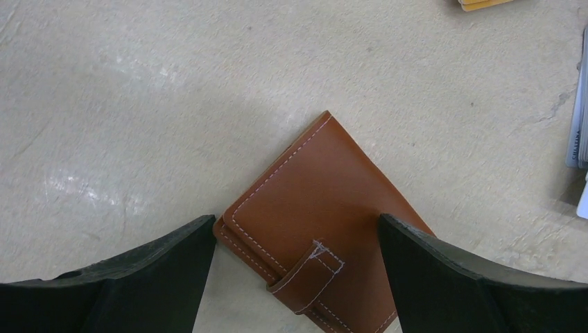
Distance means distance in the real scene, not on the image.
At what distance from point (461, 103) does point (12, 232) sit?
235 millimetres

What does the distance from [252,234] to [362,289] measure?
6.2 centimetres

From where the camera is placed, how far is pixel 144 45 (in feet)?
0.447

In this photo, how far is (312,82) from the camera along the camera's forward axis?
0.152 meters

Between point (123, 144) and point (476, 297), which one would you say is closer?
point (476, 297)

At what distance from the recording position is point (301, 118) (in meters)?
0.154

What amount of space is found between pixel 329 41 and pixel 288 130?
0.049 m

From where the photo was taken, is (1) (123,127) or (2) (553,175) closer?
(1) (123,127)

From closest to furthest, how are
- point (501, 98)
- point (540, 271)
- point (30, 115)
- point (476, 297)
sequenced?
point (476, 297) → point (30, 115) → point (501, 98) → point (540, 271)

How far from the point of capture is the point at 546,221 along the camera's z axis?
7.54 inches

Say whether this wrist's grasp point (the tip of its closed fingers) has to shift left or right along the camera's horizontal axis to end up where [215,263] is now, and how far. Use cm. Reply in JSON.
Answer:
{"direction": "left", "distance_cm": 4.2}

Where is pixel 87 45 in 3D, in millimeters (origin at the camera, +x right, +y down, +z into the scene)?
(-94, -55, 132)

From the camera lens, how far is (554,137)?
184 millimetres

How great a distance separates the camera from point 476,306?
6.6 centimetres

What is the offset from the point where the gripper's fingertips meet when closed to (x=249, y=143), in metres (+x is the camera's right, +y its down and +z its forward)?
(-0.023, -0.039, 0.003)

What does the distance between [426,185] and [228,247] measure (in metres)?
0.114

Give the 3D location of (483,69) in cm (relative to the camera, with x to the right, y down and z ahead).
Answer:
(10.4, -5.7, 16.9)

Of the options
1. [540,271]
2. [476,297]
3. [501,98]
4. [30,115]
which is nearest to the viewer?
[476,297]

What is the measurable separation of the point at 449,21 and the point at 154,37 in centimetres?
15.1

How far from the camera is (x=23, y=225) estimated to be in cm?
13.7

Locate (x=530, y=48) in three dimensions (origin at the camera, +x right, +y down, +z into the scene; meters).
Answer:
(0.133, -0.071, 0.172)

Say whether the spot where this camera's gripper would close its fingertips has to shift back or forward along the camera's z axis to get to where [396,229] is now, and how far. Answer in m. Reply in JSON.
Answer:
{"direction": "back", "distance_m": 0.026}

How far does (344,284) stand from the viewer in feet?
0.485

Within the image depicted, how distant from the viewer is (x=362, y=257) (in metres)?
0.149

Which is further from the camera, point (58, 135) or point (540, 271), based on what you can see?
point (540, 271)

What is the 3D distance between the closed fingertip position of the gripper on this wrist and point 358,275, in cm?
4.0

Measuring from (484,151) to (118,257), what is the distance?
188 millimetres
